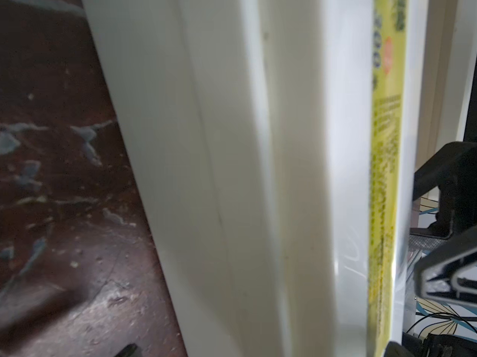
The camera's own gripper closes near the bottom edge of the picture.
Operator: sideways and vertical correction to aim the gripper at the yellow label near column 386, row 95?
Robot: 3.3 cm right, then 8.3 cm up
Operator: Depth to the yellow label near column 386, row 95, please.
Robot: About 6.6 cm
